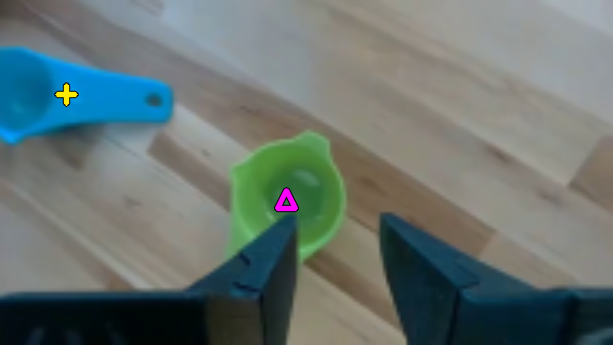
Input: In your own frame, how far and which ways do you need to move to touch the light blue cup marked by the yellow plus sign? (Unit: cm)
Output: 17.8 centimeters to the left, 3.3 centimeters up, 11.8 centimeters forward
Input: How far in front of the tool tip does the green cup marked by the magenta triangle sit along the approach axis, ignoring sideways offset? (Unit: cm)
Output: approximately 9.5 centimeters
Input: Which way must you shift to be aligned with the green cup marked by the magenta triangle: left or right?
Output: left
